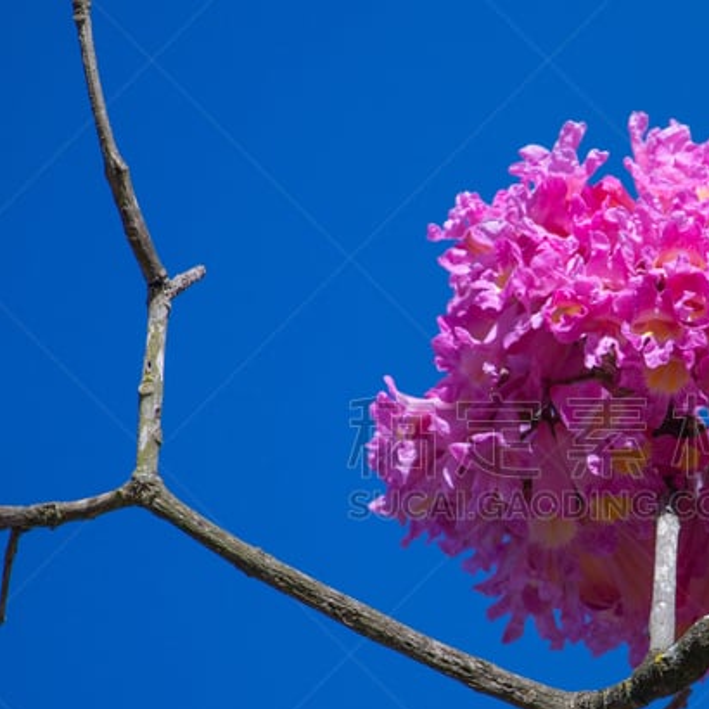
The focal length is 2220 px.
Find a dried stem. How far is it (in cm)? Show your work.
Pixel: (664, 581)
Edge pixels: (657, 652), (668, 504)
Span in the image = sqrt((668 - 657)^2 + (652 - 504)^2) = 148 px
Actual span ≈ 4.9 cm
Depth = focal length * actual span / span in the image = 2220 * 4.9 / 148 = 73.5 cm
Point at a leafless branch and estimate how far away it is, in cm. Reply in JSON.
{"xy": [7, 574], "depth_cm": 84.2}
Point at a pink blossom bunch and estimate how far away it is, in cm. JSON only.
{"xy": [680, 393], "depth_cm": 74.2}
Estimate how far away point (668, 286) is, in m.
0.75
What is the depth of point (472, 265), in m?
0.78
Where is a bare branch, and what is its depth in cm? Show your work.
Pixel: (156, 370)
Edge pixels: (140, 478), (175, 275)
Span in the image = sqrt((175 - 140)^2 + (478 - 275)^2) = 206 px
Actual span ≈ 7.5 cm
Depth = focal length * actual span / span in the image = 2220 * 7.5 / 206 = 80.8 cm
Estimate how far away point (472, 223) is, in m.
0.78
